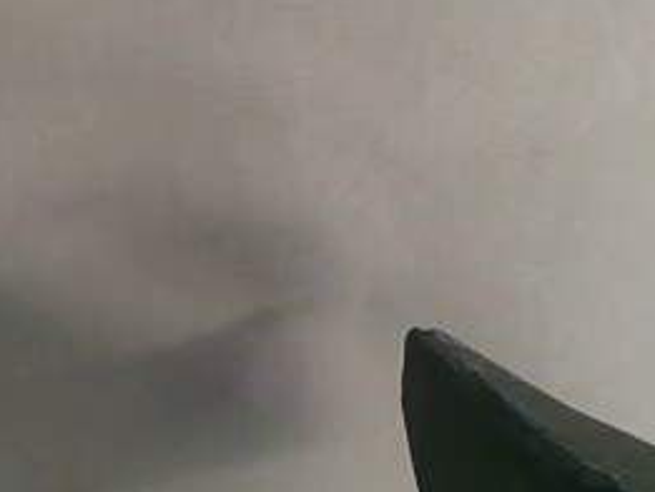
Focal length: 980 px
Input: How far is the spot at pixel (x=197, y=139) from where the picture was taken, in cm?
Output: 16.1
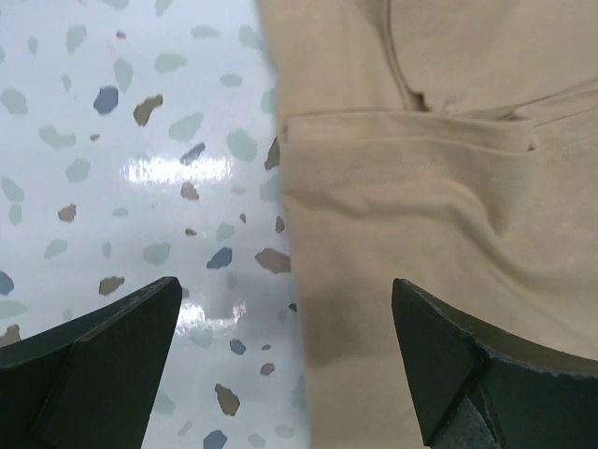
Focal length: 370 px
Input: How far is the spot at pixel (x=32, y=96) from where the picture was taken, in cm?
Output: 19.1
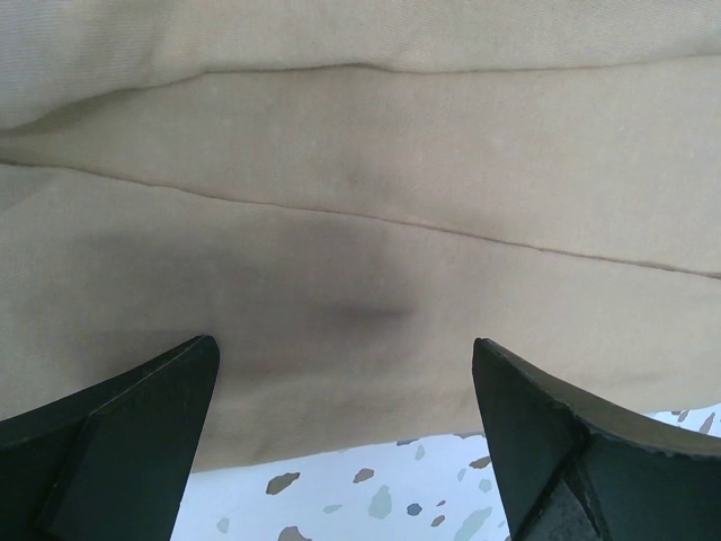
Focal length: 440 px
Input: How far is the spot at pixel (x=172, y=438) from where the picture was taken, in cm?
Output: 11.2
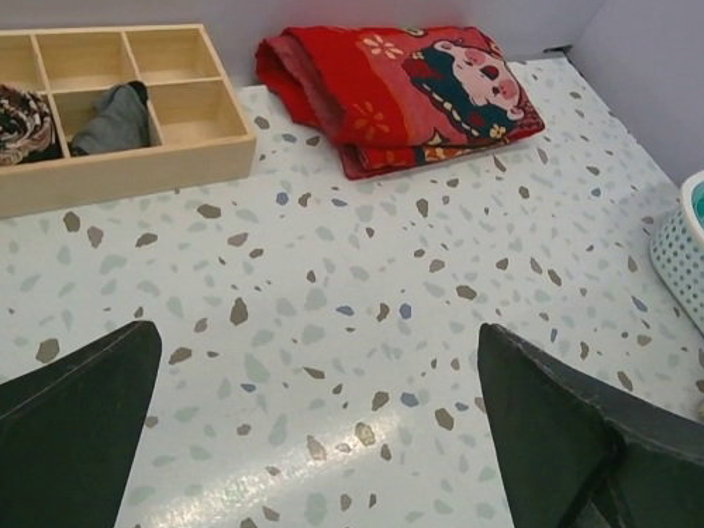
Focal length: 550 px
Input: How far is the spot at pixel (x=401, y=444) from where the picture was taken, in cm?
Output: 43.1
